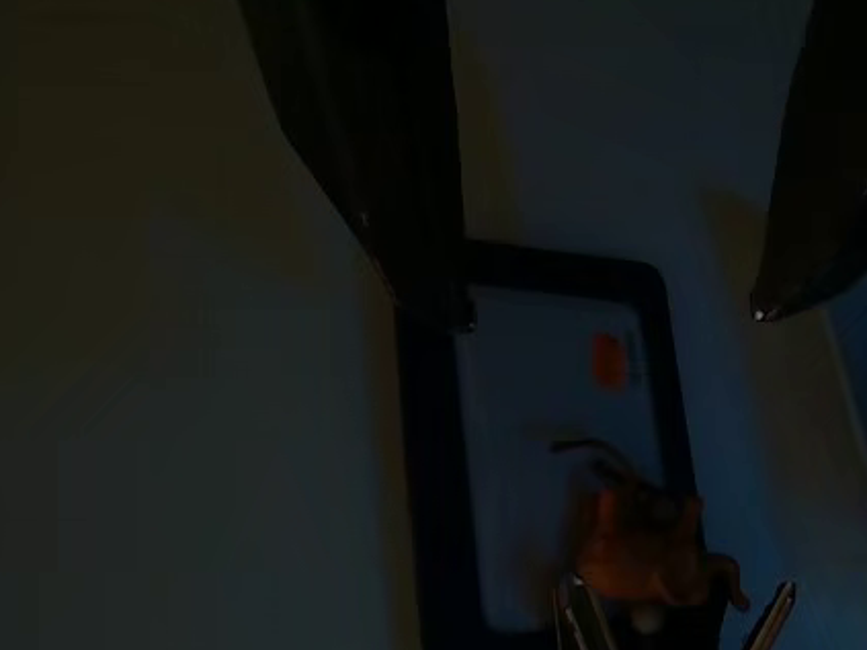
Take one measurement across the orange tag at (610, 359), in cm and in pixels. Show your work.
True size ≈ 1.2 cm
Opposite edges: (610, 335), (610, 388)
Size in the image = 388 - 335 = 53 px
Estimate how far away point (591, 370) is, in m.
0.164
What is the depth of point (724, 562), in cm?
15.2
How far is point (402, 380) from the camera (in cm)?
14.5
